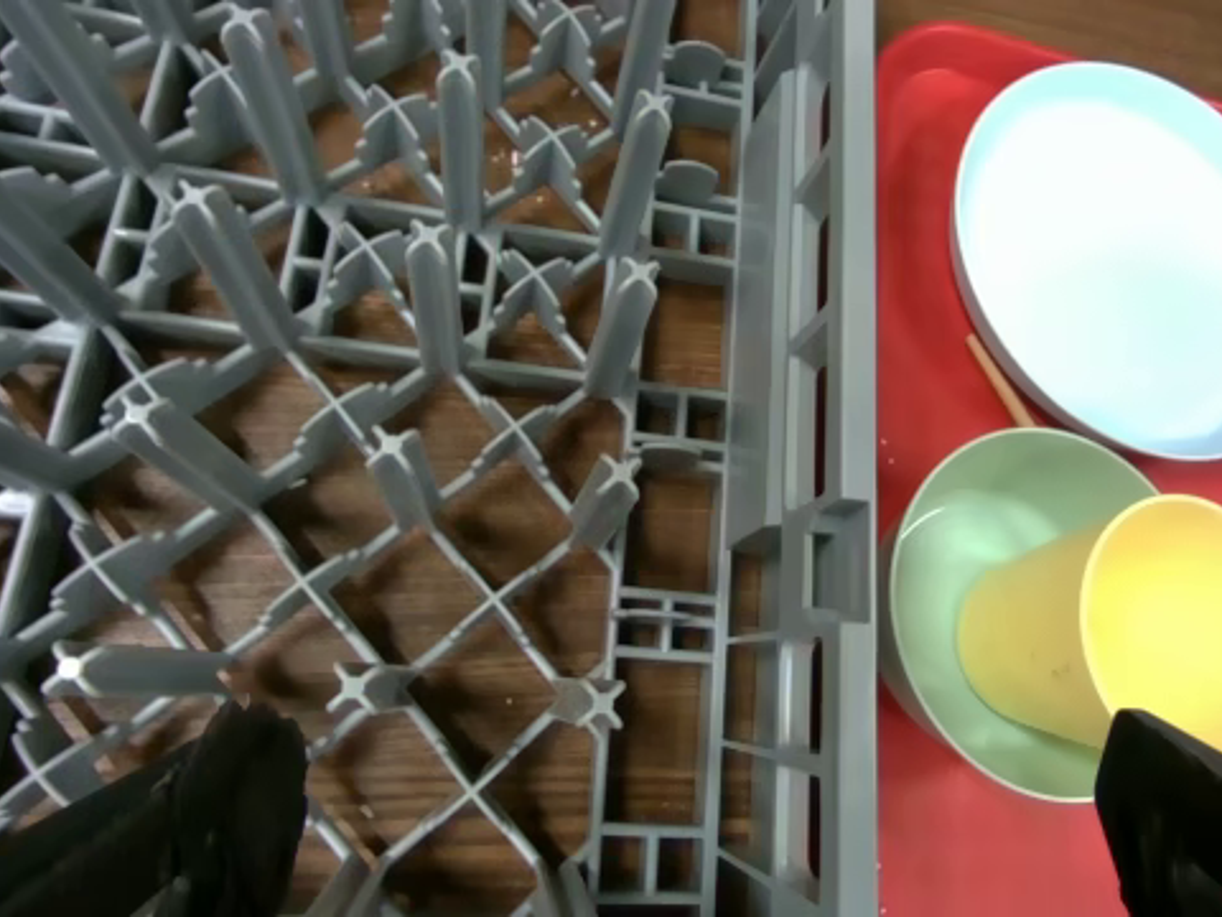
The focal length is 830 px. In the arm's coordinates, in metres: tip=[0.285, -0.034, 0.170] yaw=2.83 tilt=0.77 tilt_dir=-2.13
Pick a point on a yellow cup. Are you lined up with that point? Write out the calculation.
Yellow cup: at (1197, 635)
Where the gripper would land, going straight down: (578, 720)
Error right in the picture ≈ 0.188 m
Error up in the picture ≈ 0.026 m
Picture right, in the arm's axes = (cos(yaw), sin(yaw)) = (cos(2.83), sin(2.83)) = (-0.952, 0.307)
Picture up, in the arm's axes = (-sin(yaw), cos(yaw)) = (-0.307, -0.952)
Move = error right · picture right + error up · picture up = 0.188 · (-0.952, 0.307) + 0.026 · (-0.307, -0.952) = (-0.187, 0.033) m
Goal = tip + move = (0.285, -0.034) + (-0.187, 0.033) = (0.098, -0.001) m
Distance to move = √((-0.187)² + 0.033²) = 0.190 m
Lined up (within 0.02 m)? 0.190 ≥ 0.02, so no
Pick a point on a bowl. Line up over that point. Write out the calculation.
Bowl: at (955, 551)
Where the gripper would land, going straight down: (578, 720)
Error right in the picture ≈ 0.140 m
Error up in the picture ≈ 0.060 m
Picture right, in the arm's axes = (cos(yaw), sin(yaw)) = (cos(2.83), sin(2.83)) = (-0.952, 0.307)
Picture up, in the arm's axes = (-sin(yaw), cos(yaw)) = (-0.307, -0.952)
Move = error right · picture right + error up · picture up = 0.140 · (-0.952, 0.307) + 0.060 · (-0.307, -0.952) = (-0.152, -0.014) m
Goal = tip + move = (0.285, -0.034) + (-0.152, -0.014) = (0.133, -0.048) m
Distance to move = √((-0.152)² + (-0.014)²) = 0.153 m
Lined up already (within 0.02 m)? 0.153 ≥ 0.02, so no
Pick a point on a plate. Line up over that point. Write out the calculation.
Plate: at (1136, 255)
Where the gripper would land, going straight down: (578, 720)
Error right in the picture ≈ 0.241 m
Error up in the picture ≈ 0.197 m
Picture right, in the arm's axes = (cos(yaw), sin(yaw)) = (cos(2.83), sin(2.83)) = (-0.952, 0.307)
Picture up, in the arm's axes = (-sin(yaw), cos(yaw)) = (-0.307, -0.952)
Move = error right · picture right + error up · picture up = 0.241 · (-0.952, 0.307) + 0.197 · (-0.307, -0.952) = (-0.290, -0.114) m
Goal = tip + move = (0.285, -0.034) + (-0.290, -0.114) = (-0.005, -0.148) m
Distance to move = √((-0.290)² + (-0.114)²) = 0.312 m
Lined up already (within 0.02 m)? 0.312 ≥ 0.02, so no
